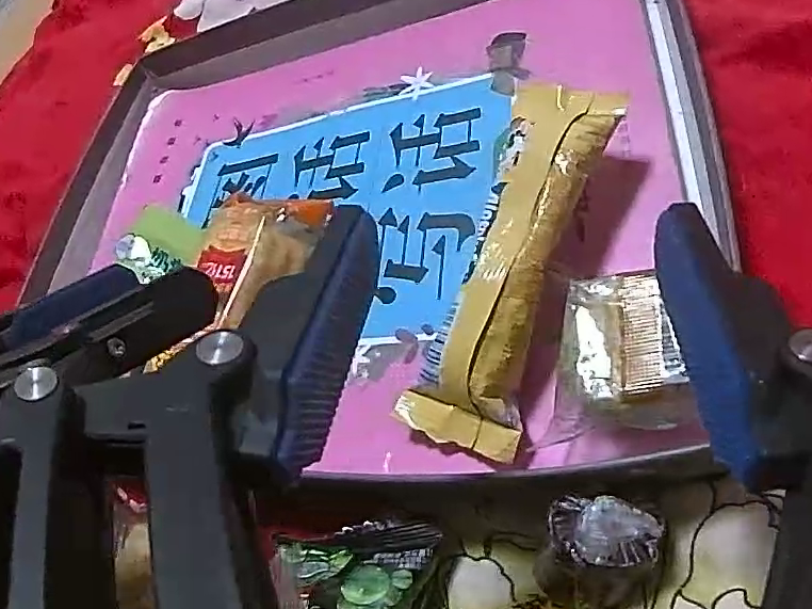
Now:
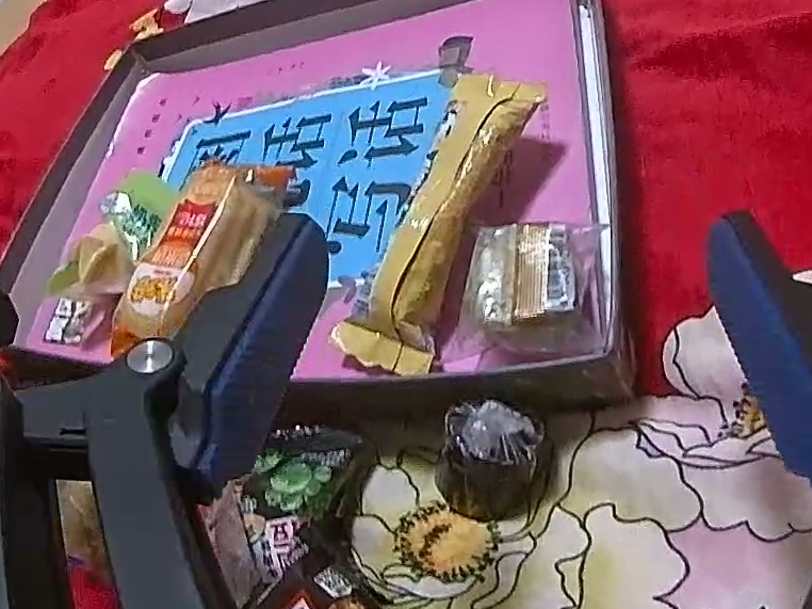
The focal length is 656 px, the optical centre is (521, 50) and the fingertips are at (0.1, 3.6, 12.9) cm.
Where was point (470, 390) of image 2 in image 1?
[574, 483]
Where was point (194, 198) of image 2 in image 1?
[220, 245]
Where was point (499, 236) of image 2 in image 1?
[596, 292]
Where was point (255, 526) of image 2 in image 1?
out of view
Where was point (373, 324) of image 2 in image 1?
[445, 396]
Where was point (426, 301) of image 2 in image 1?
[508, 369]
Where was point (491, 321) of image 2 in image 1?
[596, 399]
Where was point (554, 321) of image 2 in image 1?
[673, 395]
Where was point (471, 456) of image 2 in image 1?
[584, 562]
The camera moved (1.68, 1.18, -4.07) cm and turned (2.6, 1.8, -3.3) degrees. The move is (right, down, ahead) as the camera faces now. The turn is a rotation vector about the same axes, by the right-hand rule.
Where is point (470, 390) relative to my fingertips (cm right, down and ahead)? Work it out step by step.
Same point in image 1: (574, 483)
Lens distortion: too large to triangulate
Depth by eye ≈ 16.6 cm
Right of the camera ≈ -1.4 cm
Down from the camera ≈ 9.5 cm
From the fingertips = (right, down, depth) - fingertips = (-1.4, 9.5, 16.6) - (0.1, 3.6, 12.9) = (-1.5, 5.9, 3.7) cm
Between the fingers? no
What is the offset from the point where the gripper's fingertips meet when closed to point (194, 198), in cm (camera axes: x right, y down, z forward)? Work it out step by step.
Same point in image 1: (220, 245)
Lens distortion: significant, but it mostly cancels in the depth
With the camera's turn undone = (220, 245) rotated by (-2.6, -1.8, 3.3) degrees = (178, 262)
Shift in y = 262 - 198 = 64 px
Pixels from centre = 262 - 50 = 212 px
Depth = (focal length * move down - pixels from centre * move ahead) / shift = (656 * 1.18 - 212 * (-4.07)) / 64 = (774.08 - (-862.84)) / 64 = 1636.92 / 64 = 25.6 cm
Right of the camera ≈ -14.3 cm
Down from the camera ≈ 6.5 cm
From the fingertips = (right, down, depth) - fingertips = (-14.3, 6.5, 25.6) - (0.1, 3.6, 12.9) = (-14.4, 2.9, 12.7) cm
Between the fingers? no
